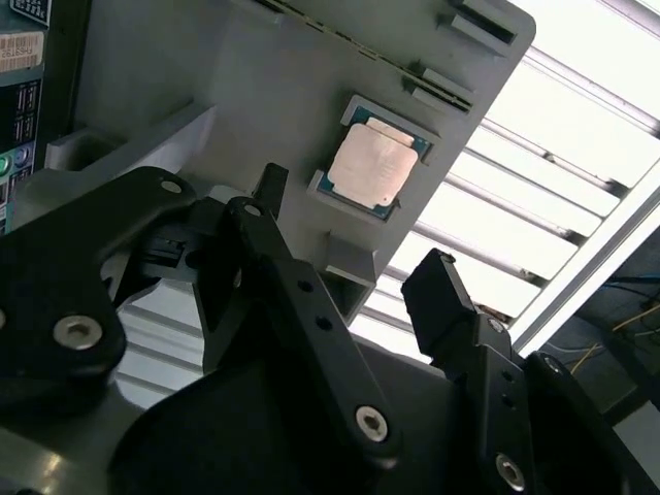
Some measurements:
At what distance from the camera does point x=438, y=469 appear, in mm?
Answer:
About 67 mm.
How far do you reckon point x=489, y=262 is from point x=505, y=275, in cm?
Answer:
About 1.8 cm.
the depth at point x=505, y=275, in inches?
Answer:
About 11.6 in.
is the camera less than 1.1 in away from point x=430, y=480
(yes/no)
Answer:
No.
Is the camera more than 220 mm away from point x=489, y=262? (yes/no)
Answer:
Yes.
